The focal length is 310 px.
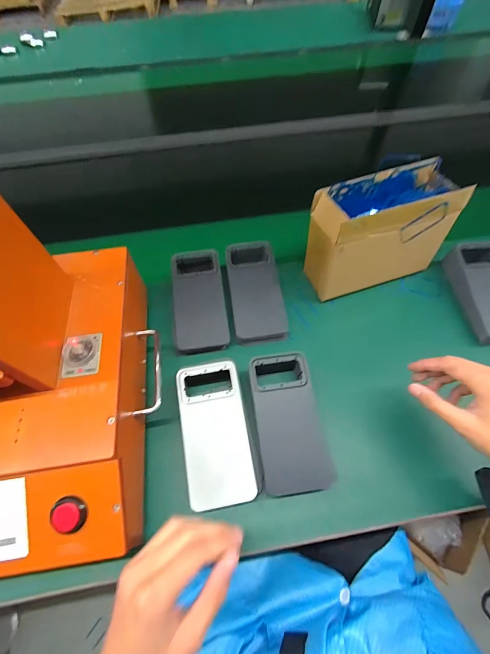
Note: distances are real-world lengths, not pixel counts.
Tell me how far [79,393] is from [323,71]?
1.529 meters

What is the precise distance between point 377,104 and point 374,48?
0.223 metres

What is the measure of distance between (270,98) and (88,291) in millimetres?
1410

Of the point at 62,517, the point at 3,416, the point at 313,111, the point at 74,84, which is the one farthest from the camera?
the point at 313,111

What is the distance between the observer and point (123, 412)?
32.0 centimetres

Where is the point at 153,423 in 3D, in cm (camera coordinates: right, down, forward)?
(-11.7, 12.3, 39.1)

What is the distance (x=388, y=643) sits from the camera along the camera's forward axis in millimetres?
367

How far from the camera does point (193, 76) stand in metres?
1.018

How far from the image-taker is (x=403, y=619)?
390 mm

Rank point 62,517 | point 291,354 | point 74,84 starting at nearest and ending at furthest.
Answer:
point 62,517 < point 291,354 < point 74,84

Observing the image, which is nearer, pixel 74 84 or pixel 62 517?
pixel 62 517

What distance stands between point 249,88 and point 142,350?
1393 millimetres

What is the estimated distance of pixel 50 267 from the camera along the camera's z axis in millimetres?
352

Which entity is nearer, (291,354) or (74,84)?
(291,354)

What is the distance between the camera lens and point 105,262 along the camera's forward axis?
0.394 m

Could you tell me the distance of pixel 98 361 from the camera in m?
0.331

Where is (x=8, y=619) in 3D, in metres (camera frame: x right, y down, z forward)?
(-0.660, 0.815, 0.853)

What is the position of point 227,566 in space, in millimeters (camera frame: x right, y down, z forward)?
(-14, 188, 241)

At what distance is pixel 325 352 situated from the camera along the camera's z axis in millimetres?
479

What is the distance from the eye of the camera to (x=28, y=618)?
2.879 feet

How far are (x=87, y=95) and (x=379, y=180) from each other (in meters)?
0.989

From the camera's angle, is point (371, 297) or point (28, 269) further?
point (371, 297)

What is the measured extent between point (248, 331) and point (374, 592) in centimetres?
41.4
